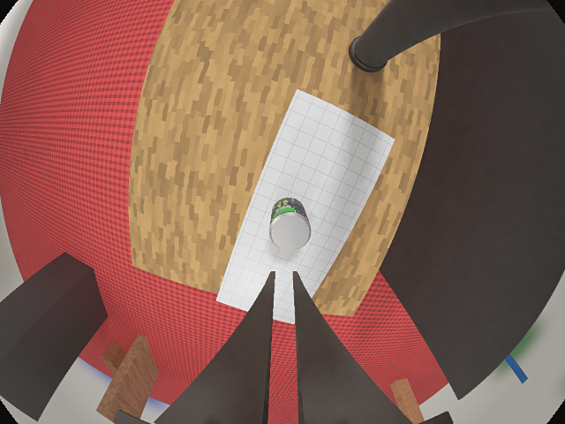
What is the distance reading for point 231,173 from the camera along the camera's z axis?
0.439m

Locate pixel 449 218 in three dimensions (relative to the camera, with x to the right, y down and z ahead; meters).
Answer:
(0.568, 0.022, 0.558)

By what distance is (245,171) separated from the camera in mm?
438

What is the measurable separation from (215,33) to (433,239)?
0.901m

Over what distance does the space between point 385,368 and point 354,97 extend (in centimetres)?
277.5

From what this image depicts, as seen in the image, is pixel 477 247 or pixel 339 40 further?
pixel 477 247

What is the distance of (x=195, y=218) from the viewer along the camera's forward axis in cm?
47.1

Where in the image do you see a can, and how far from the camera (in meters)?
[290, 224], 0.358 meters

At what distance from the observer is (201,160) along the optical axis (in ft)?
1.406

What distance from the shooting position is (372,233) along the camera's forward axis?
0.486 m

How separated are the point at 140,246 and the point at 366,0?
34.87 inches

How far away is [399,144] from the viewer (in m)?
0.417

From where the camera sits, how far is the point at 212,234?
48.4 cm

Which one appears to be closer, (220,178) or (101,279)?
(220,178)

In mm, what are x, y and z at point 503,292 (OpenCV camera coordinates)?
(549, 201, 285)

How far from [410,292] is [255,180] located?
0.702 metres

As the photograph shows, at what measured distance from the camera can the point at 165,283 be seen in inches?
53.56

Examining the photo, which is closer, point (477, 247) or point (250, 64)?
point (250, 64)
